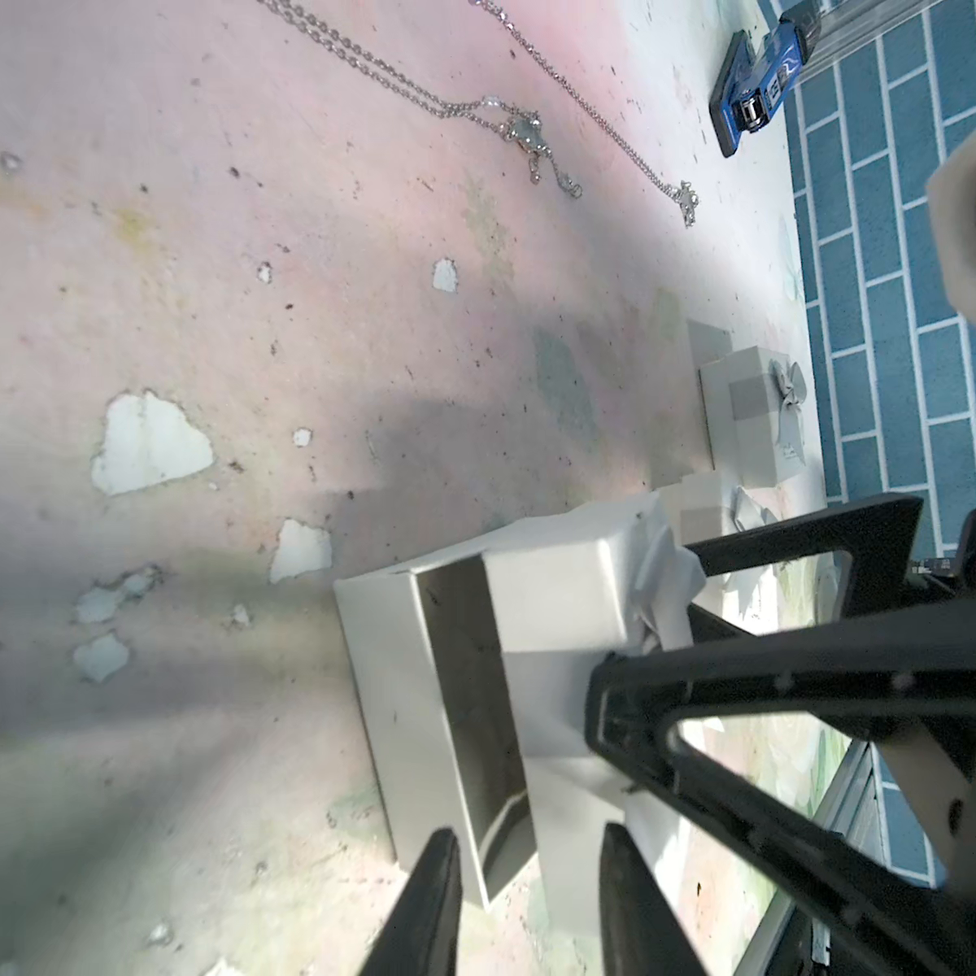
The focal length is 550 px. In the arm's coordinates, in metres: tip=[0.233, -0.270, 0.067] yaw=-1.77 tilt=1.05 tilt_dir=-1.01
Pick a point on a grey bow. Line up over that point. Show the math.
Grey bow: at (787, 377)
Going straight down, the gripper lands at: (350, 781)
Error right in the picture ≈ 0.261 m
Error up in the picture ≈ 0.169 m
Picture right, in the arm's axes = (cos(yaw), sin(yaw)) = (cos(-1.77), sin(-1.77)) = (-0.198, -0.980)
Picture up, in the arm's axes = (-sin(yaw), cos(yaw)) = (0.980, -0.198)
Move = error right * picture right + error up * picture up = 0.261 * (-0.198, -0.980) + 0.169 * (0.980, -0.198) = (0.114, -0.289) m
Target = tip + move = (0.233, -0.270) + (0.114, -0.289) = (0.347, -0.559) m
Length of the move = sqrt(0.114^2 + (-0.289)^2) = 0.311 m
Lined up already (within 0.02 m)? 0.311 >= 0.02, so no
